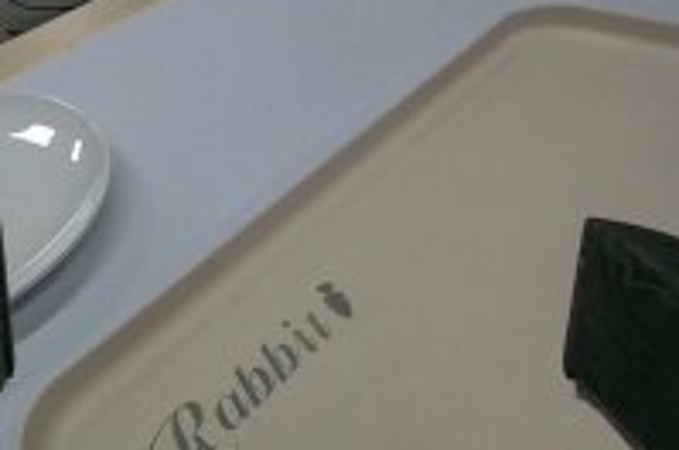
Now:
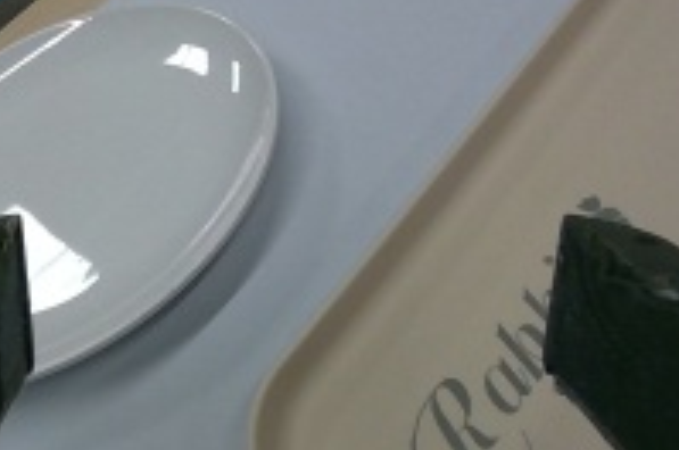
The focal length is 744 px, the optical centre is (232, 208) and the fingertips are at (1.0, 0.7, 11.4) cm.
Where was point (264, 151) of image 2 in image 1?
[91, 212]
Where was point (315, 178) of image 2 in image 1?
[125, 240]
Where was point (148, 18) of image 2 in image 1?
[11, 102]
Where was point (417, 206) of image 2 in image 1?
[196, 270]
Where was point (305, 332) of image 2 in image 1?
[83, 353]
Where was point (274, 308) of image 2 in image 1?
[67, 338]
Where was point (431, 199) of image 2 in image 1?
[208, 267]
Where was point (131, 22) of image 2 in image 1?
out of view
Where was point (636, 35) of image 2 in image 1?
[391, 171]
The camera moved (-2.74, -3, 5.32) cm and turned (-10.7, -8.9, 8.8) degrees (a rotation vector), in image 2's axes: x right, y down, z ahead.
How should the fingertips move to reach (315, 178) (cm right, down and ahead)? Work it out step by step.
In image 1: (125, 240)
Lens distortion: small
Corrected for the turn = (125, 240) rotated by (10.7, 8.9, -8.8) degrees = (236, 108)
Parallax in x = 236 - 315 = -79 px
Pixels from centre = 236 - 232 = 4 px
Depth = (focal length × move right - pixels from centre × move ahead) / parallax = (744 × (-2.74) - 4 × 5.32) / (-79) = (-2038.56 - 21.28) / (-79) = -2059.84 / (-79) = 26.1 cm
Right of the camera = (x - centre x) × depth / focal length = (315 - 232) × 26.1 / 744 = 2.9 cm
Down from the camera = (y - centre y) × depth / focal length = (178 - 208) × 26.1 / 744 = -1.1 cm
Offset = (right, down, depth) - fingertips = (2.9, -1.1, 26.1) - (1.0, 0.7, 11.4) = (1.9, -1.8, 14.7) cm
Between the fingers? no
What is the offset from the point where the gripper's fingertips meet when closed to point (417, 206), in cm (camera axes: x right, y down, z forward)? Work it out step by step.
In image 1: (196, 270)
Lens distortion: small
Corrected for the turn = (196, 270) rotated by (10.7, 8.9, -8.8) degrees = (311, 127)
Parallax in x = 311 - 417 = -106 px
Pixels from centre = 311 - 232 = 79 px
Depth = (focal length × move right - pixels from centre × move ahead) / parallax = (744 × (-2.74) - 79 × 5.32) / (-106) = (-2038.56 - 420.28) / (-106) = -2458.84 / (-106) = 23.2 cm
Right of the camera = (x - centre x) × depth / focal length = (417 - 232) × 23.2 / 744 = 5.8 cm
Down from the camera = (y - centre y) × depth / focal length = (206 - 208) × 23.2 / 744 = -0.1 cm
Offset = (right, down, depth) - fingertips = (5.8, -0.1, 23.2) - (1.0, 0.7, 11.4) = (4.8, -0.8, 11.8) cm
Between the fingers? no
